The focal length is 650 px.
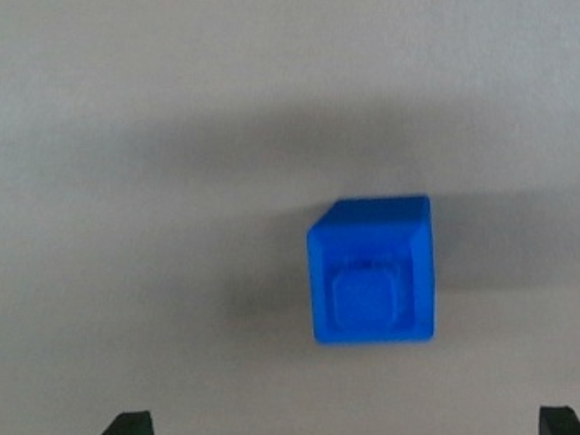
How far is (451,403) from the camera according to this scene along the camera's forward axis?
0.318 metres

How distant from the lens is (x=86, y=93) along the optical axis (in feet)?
1.079

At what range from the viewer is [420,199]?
29.0 centimetres

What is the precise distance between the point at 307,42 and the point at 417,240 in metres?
0.117

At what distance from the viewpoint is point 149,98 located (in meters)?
0.323

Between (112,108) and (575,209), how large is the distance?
0.227 metres

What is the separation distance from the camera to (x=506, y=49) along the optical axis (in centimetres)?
28.2

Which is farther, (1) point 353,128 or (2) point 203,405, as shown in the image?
(2) point 203,405

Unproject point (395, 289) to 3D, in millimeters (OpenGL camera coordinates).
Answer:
(38, -26, -233)

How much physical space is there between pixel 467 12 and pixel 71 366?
26.5 cm

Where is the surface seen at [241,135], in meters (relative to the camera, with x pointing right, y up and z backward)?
(-0.022, 0.039, -0.316)

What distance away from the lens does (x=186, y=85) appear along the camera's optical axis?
317 millimetres

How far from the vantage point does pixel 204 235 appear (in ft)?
1.079

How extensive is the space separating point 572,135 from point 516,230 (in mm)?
51

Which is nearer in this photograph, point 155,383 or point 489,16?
point 489,16

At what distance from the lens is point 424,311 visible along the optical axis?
0.792ft

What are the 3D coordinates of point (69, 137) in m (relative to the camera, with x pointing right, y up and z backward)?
(-0.106, 0.040, -0.335)

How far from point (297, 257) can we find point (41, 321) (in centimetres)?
13.7

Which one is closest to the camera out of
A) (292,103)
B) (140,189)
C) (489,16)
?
(489,16)

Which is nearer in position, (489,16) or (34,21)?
(489,16)

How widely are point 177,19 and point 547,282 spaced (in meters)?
0.215

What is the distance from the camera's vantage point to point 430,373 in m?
0.317

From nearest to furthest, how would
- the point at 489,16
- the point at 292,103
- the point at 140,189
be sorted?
the point at 489,16
the point at 292,103
the point at 140,189
